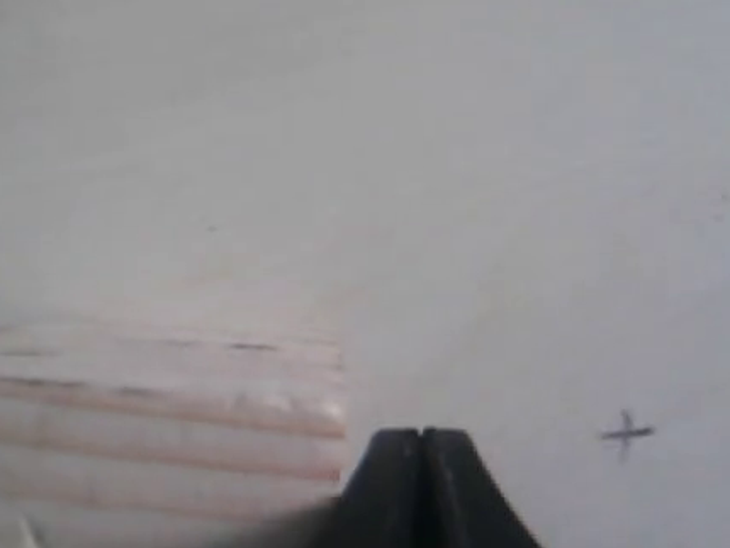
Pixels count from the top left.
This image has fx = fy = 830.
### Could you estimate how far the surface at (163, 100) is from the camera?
It's 14.4 cm away.

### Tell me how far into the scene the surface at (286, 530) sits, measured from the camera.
That's 10.0 cm.

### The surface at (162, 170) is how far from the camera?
Roughly 14.5 cm.

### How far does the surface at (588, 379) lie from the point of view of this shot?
It's 15.1 cm away.

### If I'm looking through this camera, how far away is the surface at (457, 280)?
About 14.8 cm.

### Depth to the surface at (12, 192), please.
Approximately 14.4 cm.

